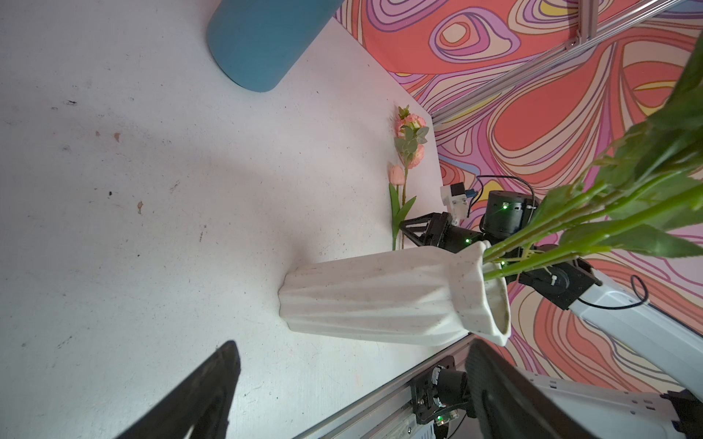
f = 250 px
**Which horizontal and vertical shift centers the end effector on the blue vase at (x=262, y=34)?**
Approximately 100 millimetres left and 133 millimetres up.

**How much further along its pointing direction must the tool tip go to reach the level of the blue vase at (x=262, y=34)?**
Roughly 265 millimetres.

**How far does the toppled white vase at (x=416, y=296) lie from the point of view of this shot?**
Maybe 186 millimetres.

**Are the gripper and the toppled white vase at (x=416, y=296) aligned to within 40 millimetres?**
no

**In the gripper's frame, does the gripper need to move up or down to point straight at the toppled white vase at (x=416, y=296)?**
It's down.

